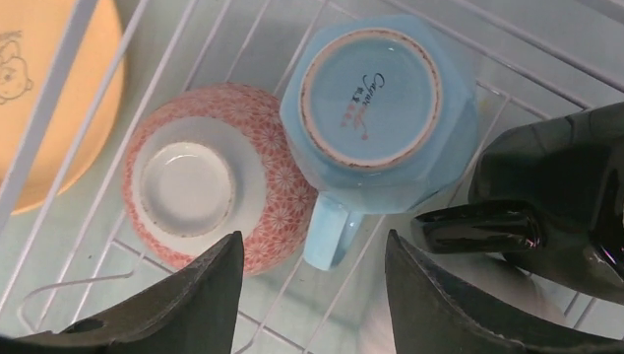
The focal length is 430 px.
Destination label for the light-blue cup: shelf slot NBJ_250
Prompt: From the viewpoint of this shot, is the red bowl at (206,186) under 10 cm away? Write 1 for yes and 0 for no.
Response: 0

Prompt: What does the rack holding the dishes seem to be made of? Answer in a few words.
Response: Coated metal wire

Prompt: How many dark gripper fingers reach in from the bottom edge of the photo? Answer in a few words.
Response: Two fingers

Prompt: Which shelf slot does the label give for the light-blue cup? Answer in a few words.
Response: NBJ_250

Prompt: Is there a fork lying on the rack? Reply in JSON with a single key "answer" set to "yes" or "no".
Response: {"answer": "no"}

